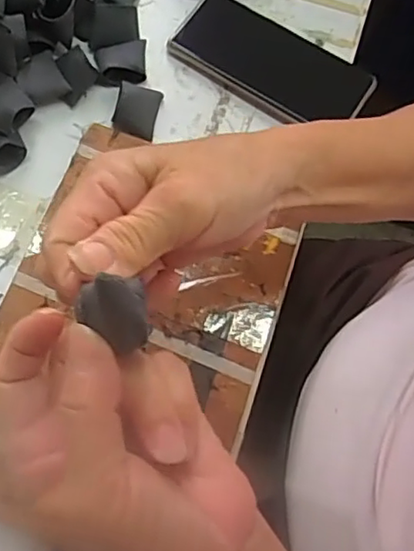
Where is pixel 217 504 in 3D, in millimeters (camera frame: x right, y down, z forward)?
(2, 77, 223)

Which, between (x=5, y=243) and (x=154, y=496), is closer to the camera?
(x=154, y=496)

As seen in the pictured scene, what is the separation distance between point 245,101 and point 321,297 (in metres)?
0.17

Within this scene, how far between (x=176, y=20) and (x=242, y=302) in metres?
0.25

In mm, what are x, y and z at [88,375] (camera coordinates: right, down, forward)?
(-40, 32, 200)

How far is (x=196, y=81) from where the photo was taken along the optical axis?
48.5 cm

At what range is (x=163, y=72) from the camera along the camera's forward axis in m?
0.48

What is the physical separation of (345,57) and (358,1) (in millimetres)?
69

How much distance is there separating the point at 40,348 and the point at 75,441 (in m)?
0.04

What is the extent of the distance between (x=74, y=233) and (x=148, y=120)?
0.25 metres

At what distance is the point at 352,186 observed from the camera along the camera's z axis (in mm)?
291

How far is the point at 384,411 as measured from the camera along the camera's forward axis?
0.38m

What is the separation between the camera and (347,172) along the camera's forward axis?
0.29 meters

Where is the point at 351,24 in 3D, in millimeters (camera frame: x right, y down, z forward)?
(127, -222, 517)

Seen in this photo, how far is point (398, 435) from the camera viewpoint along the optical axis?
1.193 feet

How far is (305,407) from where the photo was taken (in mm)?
438

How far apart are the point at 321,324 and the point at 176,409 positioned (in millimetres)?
285

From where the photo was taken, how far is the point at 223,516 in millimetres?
221

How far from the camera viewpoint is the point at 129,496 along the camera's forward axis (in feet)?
0.64
